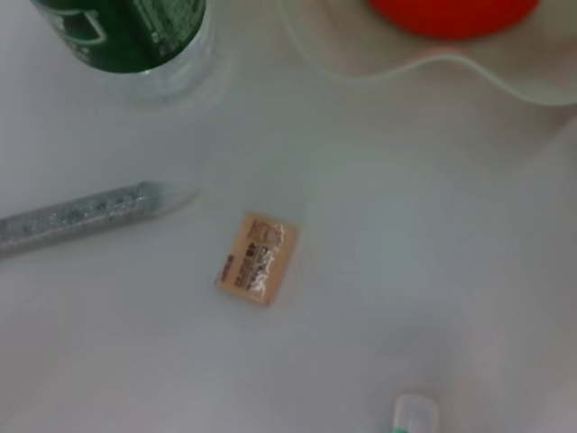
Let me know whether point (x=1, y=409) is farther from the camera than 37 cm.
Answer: No.
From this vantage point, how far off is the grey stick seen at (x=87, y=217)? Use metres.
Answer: 0.215 m.
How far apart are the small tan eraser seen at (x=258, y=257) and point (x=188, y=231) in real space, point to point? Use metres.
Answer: 0.035 m.
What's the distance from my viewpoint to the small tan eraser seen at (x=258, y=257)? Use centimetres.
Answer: 20.7 cm.
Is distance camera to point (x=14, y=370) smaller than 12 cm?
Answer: No.
